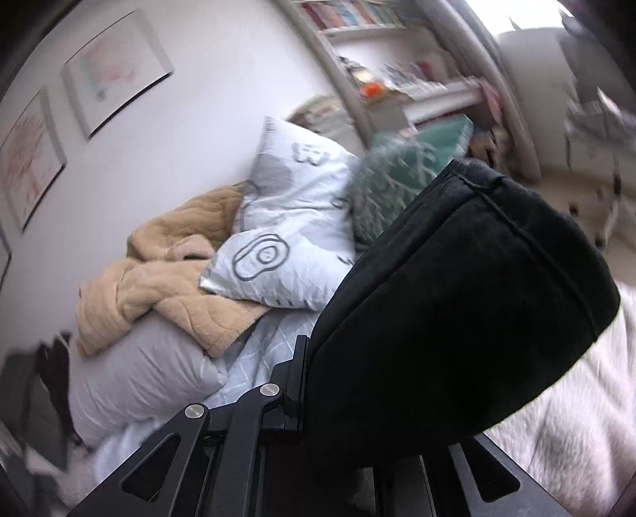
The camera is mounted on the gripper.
Which one's nearer, the point at (x=335, y=279) or the point at (x=263, y=321)? Answer: point at (x=335, y=279)
Given the point at (x=239, y=92) and the point at (x=274, y=183), return the one closer to the camera. Answer: point at (x=274, y=183)
Say the depth of the point at (x=301, y=74). Report lengths in centimetres. Answer: 86.4
Report the depth value at the point at (x=345, y=65). Report lengths in centimetres. Answer: 87.1
